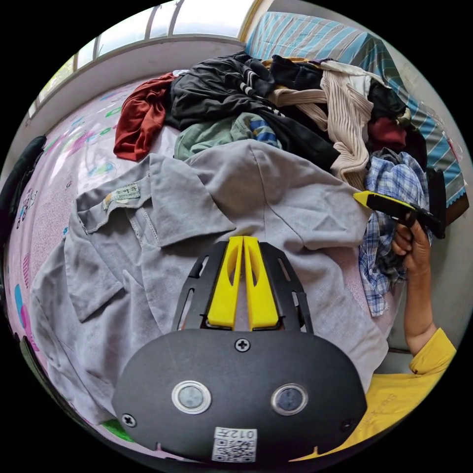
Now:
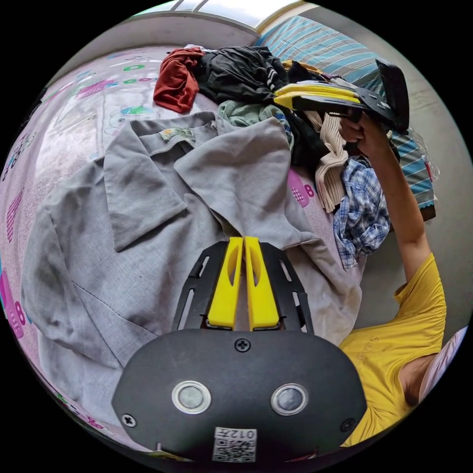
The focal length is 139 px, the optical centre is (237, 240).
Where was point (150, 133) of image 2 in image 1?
[97, 203]
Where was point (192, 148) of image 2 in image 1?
[132, 208]
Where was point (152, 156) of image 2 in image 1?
[97, 231]
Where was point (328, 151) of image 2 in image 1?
[338, 153]
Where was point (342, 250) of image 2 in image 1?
[370, 293]
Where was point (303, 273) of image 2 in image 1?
hidden
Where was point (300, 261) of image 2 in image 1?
hidden
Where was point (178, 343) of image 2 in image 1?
on the gripper
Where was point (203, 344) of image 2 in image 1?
on the gripper
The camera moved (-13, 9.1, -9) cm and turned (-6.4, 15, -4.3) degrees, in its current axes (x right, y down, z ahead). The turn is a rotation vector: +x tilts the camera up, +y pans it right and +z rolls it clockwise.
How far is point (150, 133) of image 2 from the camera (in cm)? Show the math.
In image 1: (97, 203)
Lens distortion: too large to triangulate
Depth by eye ≈ 18.1 cm
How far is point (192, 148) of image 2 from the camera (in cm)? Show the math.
In image 1: (132, 208)
Lens distortion: too large to triangulate
Depth by eye ≈ 22.6 cm
